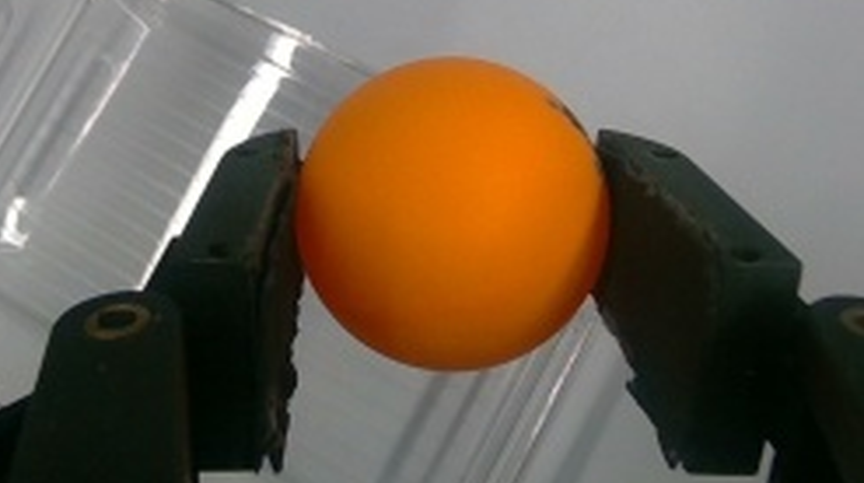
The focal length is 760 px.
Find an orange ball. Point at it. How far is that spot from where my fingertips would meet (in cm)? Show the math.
Where the fingertips would meet: at (446, 194), depth ≈ 11.4 cm
Orange ball: at (449, 208), depth ≈ 7.7 cm
Ahead = object depth - fingertip depth = 7.7 - 11.4 = -3.7 cm
Right of the fingertips ≈ -0.3 cm
Down from the fingertips ≈ -0.1 cm
Distance = sqrt(ahead^2 + right^2 + down^2) = sqrt((-3.7)^2 + (-0.3)^2 + (-0.1)^2) = 3.7 cm
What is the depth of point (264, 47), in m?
0.343
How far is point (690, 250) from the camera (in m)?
0.069
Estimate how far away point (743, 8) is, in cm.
31.8
